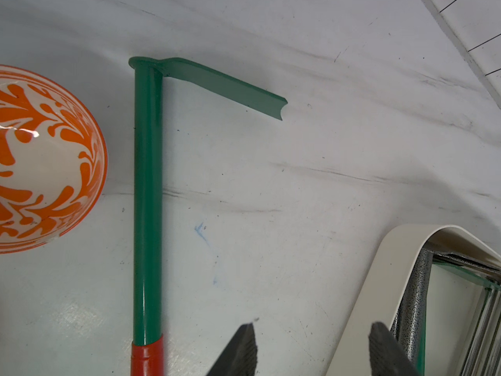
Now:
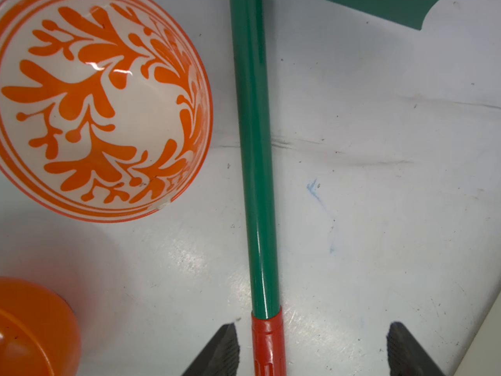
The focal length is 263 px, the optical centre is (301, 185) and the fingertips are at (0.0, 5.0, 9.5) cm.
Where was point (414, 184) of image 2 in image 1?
[283, 227]
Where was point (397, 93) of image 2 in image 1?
[269, 160]
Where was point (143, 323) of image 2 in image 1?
[9, 365]
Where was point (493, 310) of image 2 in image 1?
[347, 327]
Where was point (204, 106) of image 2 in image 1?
[101, 161]
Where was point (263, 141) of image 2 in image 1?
[154, 190]
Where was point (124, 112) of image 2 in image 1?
[24, 161]
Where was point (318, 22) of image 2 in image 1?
[209, 107]
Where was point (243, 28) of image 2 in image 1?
[143, 107]
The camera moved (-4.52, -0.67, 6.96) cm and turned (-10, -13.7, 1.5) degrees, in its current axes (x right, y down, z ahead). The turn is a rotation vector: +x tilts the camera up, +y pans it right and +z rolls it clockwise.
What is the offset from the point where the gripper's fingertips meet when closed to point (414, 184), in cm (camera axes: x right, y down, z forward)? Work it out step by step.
In image 1: (283, 227)
Lens distortion: small
Corrected for the turn = (283, 227) rotated by (10, 13.7, -1.5) degrees = (347, 180)
Disparity in x = 347 - 414 = -67 px
Pixels from centre = 347 - 301 = 46 px
Depth = (focal length × move right - pixels from centre × move ahead) / disparity = (263 × (-4.52) - 46 × 6.96) / (-67) = (-1188.76 - 320.16) / (-67) = -1508.92 / (-67) = 22.5 cm
Right of the camera = (x - centre x) × depth / focal length = (414 - 301) × 22.5 / 263 = 9.7 cm
Down from the camera = (y - centre y) × depth / focal length = (184 - 185) × 22.5 / 263 = -0.1 cm
From the fingertips = (right, down, depth) - fingertips = (9.7, -0.1, 22.5) - (0.0, 5.0, 9.5) = (9.7, -5.1, 13.0) cm
If I closed now, would that point be between the fingertips? no
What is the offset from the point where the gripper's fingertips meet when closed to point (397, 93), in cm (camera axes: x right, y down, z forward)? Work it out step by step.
In image 1: (269, 160)
Lens distortion: small
Corrected for the turn = (269, 160) rotated by (10, 13.7, -1.5) degrees = (331, 112)
Disparity in x = 331 - 397 = -66 px
Pixels from centre = 331 - 301 = 30 px
Depth = (focal length × move right - pixels from centre × move ahead) / disparity = (263 × (-4.52) - 30 × 6.96) / (-66) = (-1188.76 - 208.8) / (-66) = -1397.56 / (-66) = 21.2 cm
Right of the camera ≈ 7.7 cm
Down from the camera ≈ -7.0 cm
From the fingertips = (right, down, depth) - fingertips = (7.7, -7.0, 21.2) - (0.0, 5.0, 9.5) = (7.7, -12.0, 11.7) cm
If I closed now, would that point be between the fingertips? no
